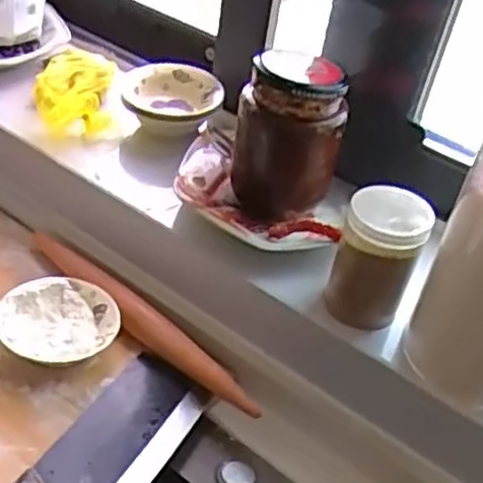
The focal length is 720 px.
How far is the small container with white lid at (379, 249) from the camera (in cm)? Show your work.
Edge pixels: (402, 188), (347, 325)
Real size ~ 12.0 cm
Size in the image = sqrt((402 - 347)**2 + (325 - 188)**2) = 148 px
Distance = focal length * real size / size in the image = 720 * 12.0 / 148 = 58.4 cm
